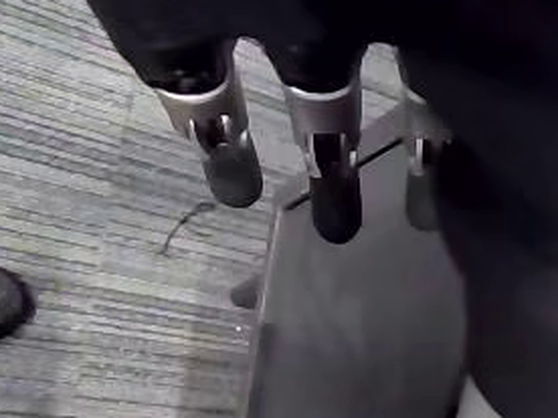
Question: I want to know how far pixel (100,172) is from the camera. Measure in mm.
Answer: 631

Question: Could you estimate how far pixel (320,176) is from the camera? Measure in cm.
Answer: 19.3

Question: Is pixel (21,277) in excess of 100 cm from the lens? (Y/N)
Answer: N

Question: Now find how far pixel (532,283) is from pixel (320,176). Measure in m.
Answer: 0.132

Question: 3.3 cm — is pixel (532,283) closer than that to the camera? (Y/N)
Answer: N

